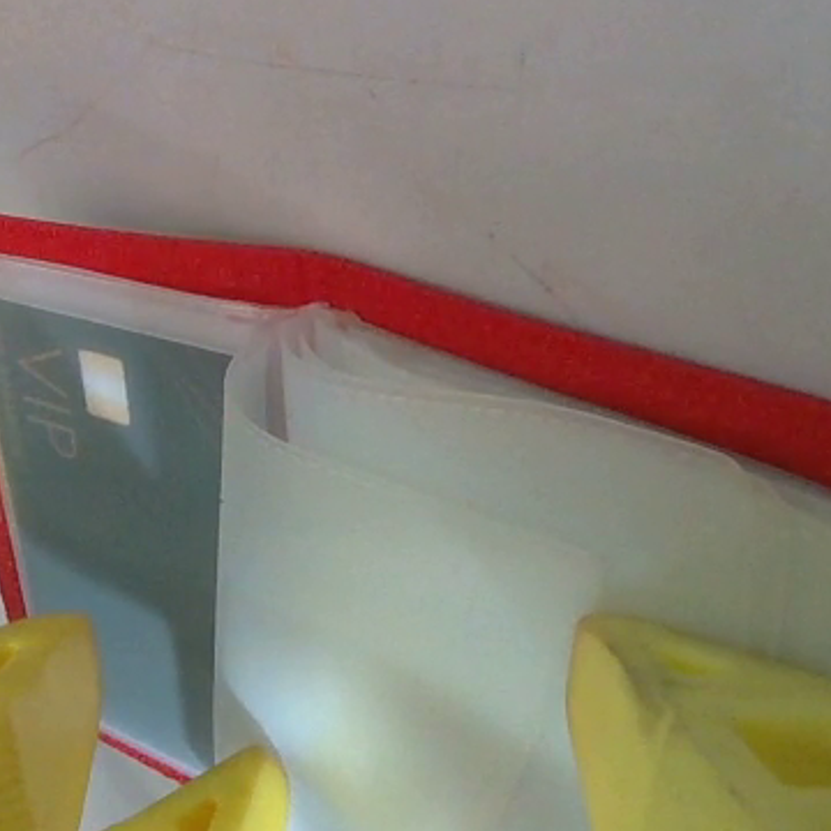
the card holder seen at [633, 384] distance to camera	0.086 meters
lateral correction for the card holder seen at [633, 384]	right 0.028 meters
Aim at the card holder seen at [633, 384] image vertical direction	up
